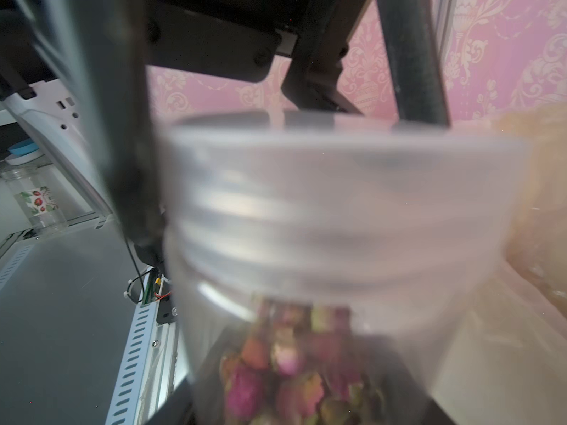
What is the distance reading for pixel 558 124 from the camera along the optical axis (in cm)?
18.5

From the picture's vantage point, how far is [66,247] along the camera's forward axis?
25.43 inches

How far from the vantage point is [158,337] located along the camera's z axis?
41.2cm

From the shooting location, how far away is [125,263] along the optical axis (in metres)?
0.557

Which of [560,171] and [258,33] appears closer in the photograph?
[258,33]

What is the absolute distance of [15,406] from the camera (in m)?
0.383

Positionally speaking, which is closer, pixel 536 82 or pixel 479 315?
pixel 479 315

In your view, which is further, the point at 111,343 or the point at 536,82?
the point at 536,82

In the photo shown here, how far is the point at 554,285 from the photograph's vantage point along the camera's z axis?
247mm

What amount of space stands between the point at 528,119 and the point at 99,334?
64.7cm

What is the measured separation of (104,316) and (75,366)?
7.8 centimetres

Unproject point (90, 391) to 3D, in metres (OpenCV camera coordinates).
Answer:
(-0.284, 0.248, 0.374)

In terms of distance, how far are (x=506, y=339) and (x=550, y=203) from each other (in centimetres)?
22.0

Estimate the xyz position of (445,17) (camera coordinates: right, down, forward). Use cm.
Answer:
(42.5, -47.7, 59.2)

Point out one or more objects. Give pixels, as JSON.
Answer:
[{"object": "see-through jar", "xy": [324, 294]}, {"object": "dried flower tea", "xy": [287, 368]}]

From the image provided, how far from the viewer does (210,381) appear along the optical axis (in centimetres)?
7.4

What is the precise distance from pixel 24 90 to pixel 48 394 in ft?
1.321

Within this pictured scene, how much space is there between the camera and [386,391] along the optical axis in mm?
70
